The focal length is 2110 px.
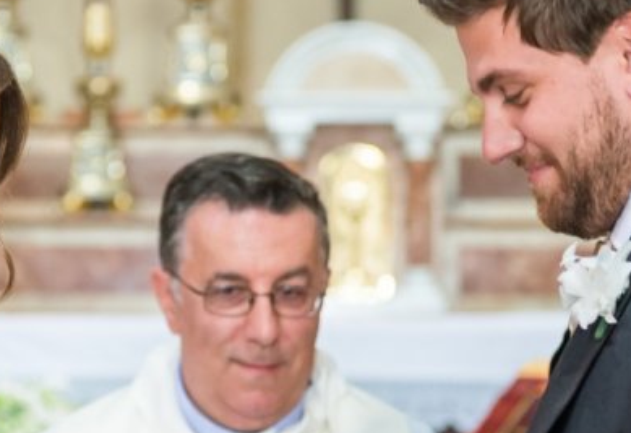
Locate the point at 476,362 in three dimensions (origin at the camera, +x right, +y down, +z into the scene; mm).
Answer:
(540, 491, 7108)

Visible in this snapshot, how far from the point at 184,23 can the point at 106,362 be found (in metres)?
1.83

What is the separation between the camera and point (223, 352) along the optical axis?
4.39 m

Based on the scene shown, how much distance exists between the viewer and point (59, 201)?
8.15m

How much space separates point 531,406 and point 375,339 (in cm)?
105

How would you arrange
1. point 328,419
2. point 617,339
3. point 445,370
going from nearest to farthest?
point 617,339, point 328,419, point 445,370

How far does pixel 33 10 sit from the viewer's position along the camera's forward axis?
9840 mm

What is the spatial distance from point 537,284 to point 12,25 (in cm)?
228

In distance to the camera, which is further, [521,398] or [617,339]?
[521,398]

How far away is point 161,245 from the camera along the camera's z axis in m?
4.56

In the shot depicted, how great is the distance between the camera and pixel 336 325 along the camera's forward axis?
7.15 metres

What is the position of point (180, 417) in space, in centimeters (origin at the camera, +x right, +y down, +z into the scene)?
(-29, 43, 454)

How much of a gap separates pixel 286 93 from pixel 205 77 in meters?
0.77

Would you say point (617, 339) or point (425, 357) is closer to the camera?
point (617, 339)

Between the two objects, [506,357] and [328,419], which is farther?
[506,357]

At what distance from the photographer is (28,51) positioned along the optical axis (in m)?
9.79

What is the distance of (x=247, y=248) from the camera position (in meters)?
4.40

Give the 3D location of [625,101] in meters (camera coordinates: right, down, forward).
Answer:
(0.43, -0.16, 2.93)

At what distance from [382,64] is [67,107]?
2.47 m

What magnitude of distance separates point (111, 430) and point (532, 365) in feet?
8.11

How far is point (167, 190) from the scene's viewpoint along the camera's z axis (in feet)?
15.2

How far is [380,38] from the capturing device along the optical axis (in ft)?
25.4

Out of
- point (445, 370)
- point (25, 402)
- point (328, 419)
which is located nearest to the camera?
point (328, 419)
